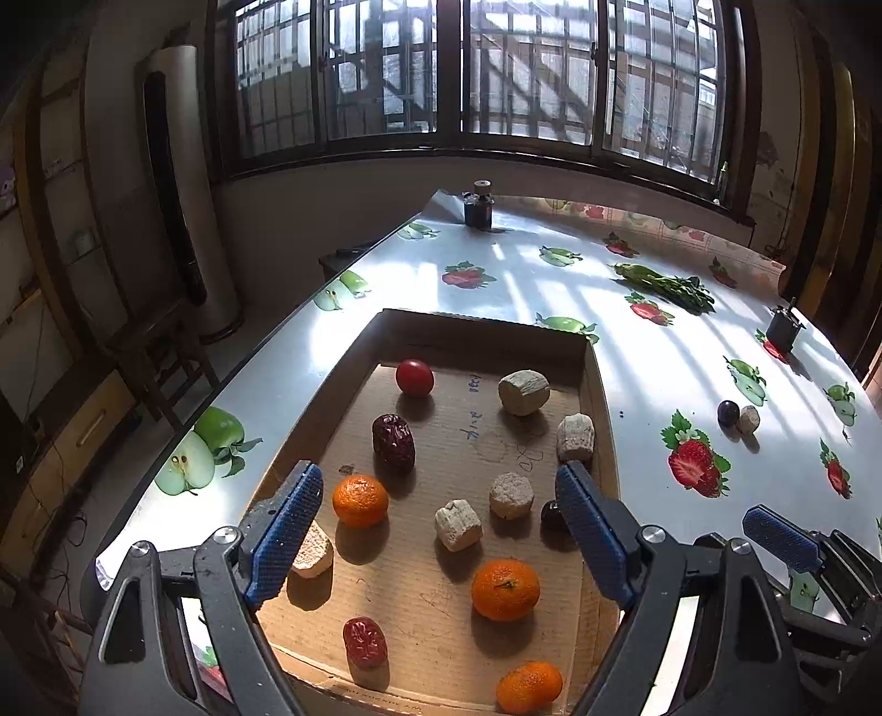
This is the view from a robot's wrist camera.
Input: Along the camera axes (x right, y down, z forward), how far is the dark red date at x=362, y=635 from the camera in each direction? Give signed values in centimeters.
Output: -3.9, 13.3, 13.0
